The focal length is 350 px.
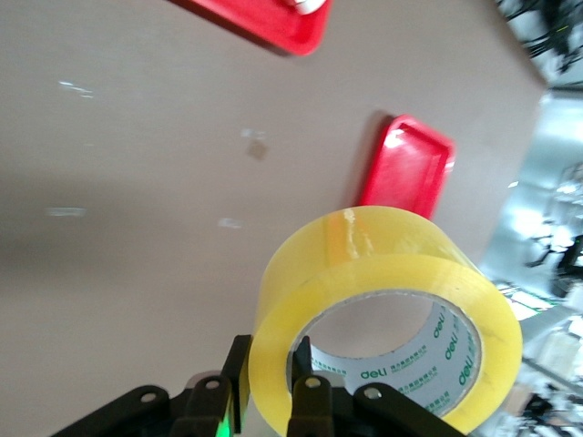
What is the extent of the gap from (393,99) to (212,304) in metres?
0.495

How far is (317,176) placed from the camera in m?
0.606

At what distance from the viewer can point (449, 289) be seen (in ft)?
0.426

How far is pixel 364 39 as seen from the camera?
568mm

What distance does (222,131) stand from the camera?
465 millimetres

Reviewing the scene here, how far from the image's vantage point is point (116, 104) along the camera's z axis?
37.4cm

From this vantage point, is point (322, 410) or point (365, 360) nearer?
point (322, 410)

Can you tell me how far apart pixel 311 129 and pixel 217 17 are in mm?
214

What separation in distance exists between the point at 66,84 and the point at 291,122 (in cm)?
29.0

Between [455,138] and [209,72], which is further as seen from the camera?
[455,138]

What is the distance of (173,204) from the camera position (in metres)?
0.455

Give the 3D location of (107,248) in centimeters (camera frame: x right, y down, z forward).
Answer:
(-22.3, 3.1, 41.9)

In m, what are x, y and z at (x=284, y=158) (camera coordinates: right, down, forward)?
(-0.015, -0.098, 0.547)

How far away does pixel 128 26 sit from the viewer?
35.8 centimetres

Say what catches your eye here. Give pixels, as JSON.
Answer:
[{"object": "tape", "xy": [383, 299]}]

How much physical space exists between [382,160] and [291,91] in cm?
24.9

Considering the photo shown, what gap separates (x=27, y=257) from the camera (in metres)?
0.369

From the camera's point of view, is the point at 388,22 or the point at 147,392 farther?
the point at 388,22
